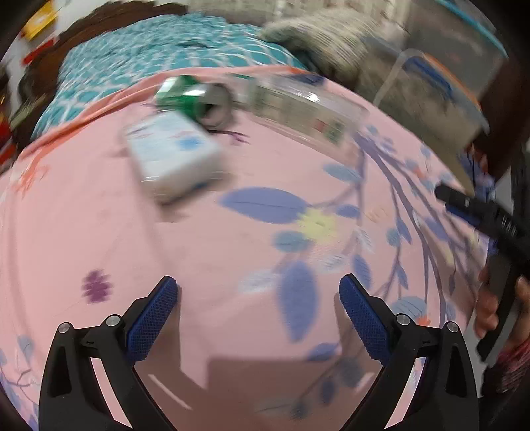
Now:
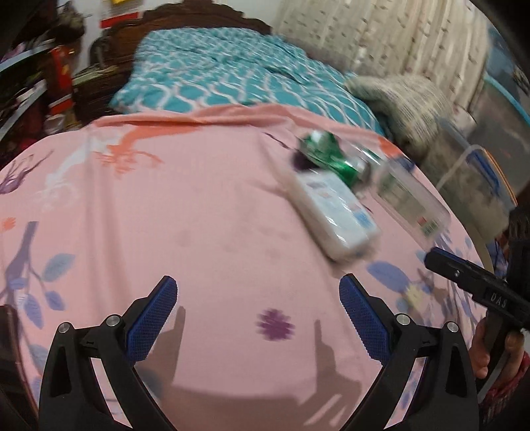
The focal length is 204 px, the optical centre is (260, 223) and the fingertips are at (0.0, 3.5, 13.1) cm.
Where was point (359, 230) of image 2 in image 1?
[175, 155]
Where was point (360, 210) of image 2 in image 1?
[189, 135]
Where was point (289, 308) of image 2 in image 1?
[110, 265]
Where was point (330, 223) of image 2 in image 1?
[140, 161]
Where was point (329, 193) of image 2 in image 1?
[151, 131]
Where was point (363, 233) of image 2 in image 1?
[184, 158]
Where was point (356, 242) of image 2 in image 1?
[172, 170]
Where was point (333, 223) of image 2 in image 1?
[143, 159]
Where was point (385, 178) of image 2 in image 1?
[256, 93]
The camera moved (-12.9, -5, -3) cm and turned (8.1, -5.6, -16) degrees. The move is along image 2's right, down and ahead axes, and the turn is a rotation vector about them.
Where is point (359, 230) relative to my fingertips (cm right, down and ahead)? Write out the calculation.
In image 1: (175, 155)
Lens distortion: too large to triangulate
Depth ≈ 17.7 cm
Right of the camera ≈ 9.4 cm
Down from the camera ≈ 0.7 cm
From the fingertips = (right, down, depth) - fingertips = (9.4, 0.7, 17.7) - (0.0, 3.5, 13.1) = (9.4, -2.8, 4.6) cm
Between the fingers? no
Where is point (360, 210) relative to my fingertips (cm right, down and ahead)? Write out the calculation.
In image 1: (189, 135)
Lens distortion: too large to triangulate
Depth ≈ 19.6 cm
Right of the camera ≈ 10.6 cm
Down from the camera ≈ -1.3 cm
From the fingertips = (right, down, depth) - fingertips = (10.6, -1.3, 19.6) - (0.0, 3.5, 13.1) = (10.6, -4.8, 6.5) cm
Between the fingers? no
